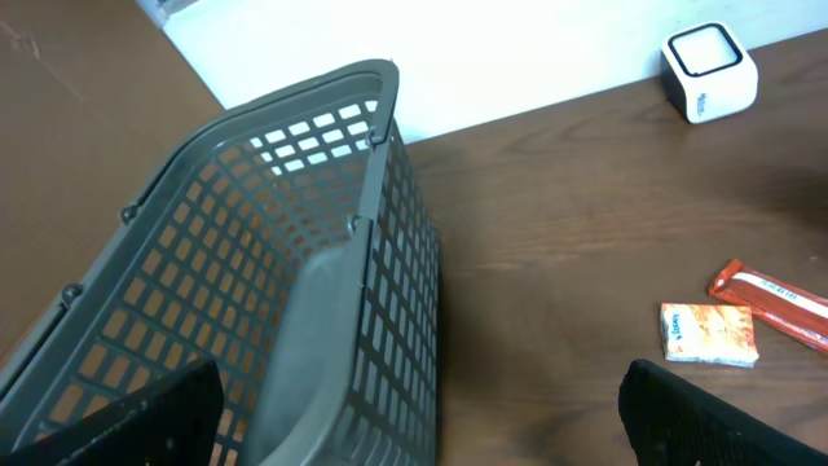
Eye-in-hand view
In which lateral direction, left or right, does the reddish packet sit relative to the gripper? From what I can see, right.
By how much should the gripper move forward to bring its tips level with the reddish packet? 24.5 cm along the approach axis.
